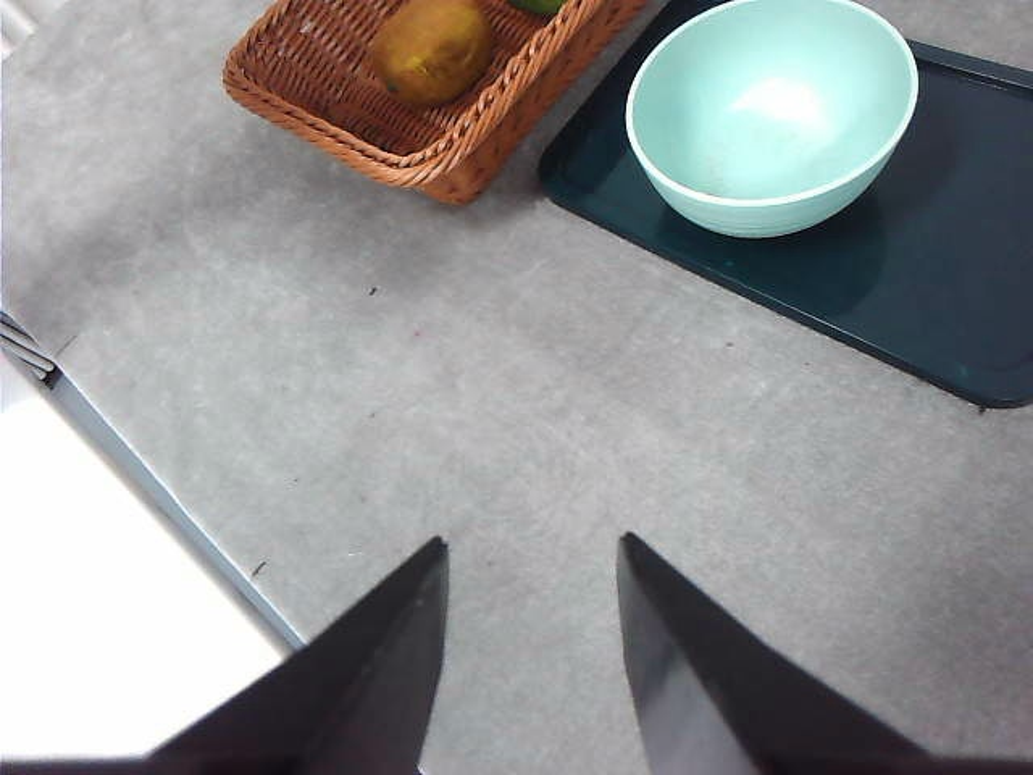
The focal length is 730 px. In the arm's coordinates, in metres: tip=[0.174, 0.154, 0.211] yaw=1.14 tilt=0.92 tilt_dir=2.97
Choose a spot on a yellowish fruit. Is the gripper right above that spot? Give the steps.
Yellowish fruit: at (431, 46)
Spot straight below the gripper: (684, 693)
Gap right in the image ≈ -0.097 m
Gap up in the image ≈ 0.328 m
Image right, in the arm's axes = (cos(yaw), sin(yaw)) = (cos(1.14), sin(1.14)) = (0.418, 0.909)
Image up, in the arm's axes = (-sin(yaw), cos(yaw)) = (-0.909, 0.418)
Move = gap right × image right + gap up × image up = -0.097 × (0.418, 0.909) + 0.328 × (-0.909, 0.418) = (-0.339, 0.049) m
Target = tip + move = (0.174, 0.154) + (-0.339, 0.049) = (-0.165, 0.203) m
Distance to move = √((-0.339)² + 0.049²) = 0.343 m
Lined up (within 0.02 m)? 0.343 ≥ 0.02, so no
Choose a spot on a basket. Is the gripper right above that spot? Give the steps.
Basket: at (470, 139)
Spot straight below the gripper: (684, 693)
Gap right in the image ≈ -0.068 m
Gap up in the image ≈ 0.242 m
Image right, in the arm's axes = (cos(yaw), sin(yaw)) = (cos(1.14), sin(1.14)) = (0.418, 0.909)
Image up, in the arm's axes = (-sin(yaw), cos(yaw)) = (-0.909, 0.418)
Move = gap right × image right + gap up × image up = -0.068 × (0.418, 0.909) + 0.242 × (-0.909, 0.418) = (-0.248, 0.039) m
Target = tip + move = (0.174, 0.154) + (-0.248, 0.039) = (-0.074, 0.193) m
Distance to move = √((-0.248)² + 0.039²) = 0.251 m
Lined up (within 0.02 m)? 0.251 ≥ 0.02, so no
